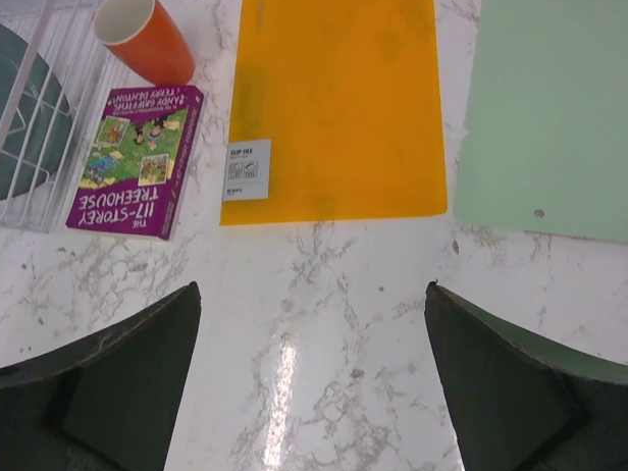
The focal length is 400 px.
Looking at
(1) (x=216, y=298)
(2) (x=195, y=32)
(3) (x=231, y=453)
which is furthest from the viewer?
(2) (x=195, y=32)

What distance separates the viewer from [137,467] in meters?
0.10

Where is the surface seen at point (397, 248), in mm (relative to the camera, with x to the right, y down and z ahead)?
(82, 13, 393)

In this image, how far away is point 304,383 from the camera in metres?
0.38

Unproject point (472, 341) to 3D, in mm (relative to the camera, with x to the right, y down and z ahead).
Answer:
(42, 28, 104)

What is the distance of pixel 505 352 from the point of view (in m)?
0.09

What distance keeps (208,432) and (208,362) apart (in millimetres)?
68

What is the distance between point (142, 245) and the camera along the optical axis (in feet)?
1.57

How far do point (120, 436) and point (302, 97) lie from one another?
0.43 metres

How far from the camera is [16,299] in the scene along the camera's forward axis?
511mm

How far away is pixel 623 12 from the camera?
15.55 inches

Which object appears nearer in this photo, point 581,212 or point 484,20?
point 581,212

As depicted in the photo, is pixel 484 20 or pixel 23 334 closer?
pixel 484 20

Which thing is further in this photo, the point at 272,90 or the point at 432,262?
the point at 272,90

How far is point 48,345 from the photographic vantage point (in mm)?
477

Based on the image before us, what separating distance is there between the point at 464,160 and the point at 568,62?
0.474 ft

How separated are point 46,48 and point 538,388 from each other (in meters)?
0.81

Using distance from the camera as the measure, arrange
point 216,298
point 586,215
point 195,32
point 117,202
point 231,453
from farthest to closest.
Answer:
point 195,32, point 117,202, point 216,298, point 231,453, point 586,215

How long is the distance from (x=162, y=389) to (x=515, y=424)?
3.58 inches

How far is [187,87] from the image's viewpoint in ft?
1.63

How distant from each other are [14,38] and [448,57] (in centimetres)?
64.0

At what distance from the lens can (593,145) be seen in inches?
14.34

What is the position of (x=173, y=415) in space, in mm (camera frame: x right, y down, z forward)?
(-43, 56, 122)
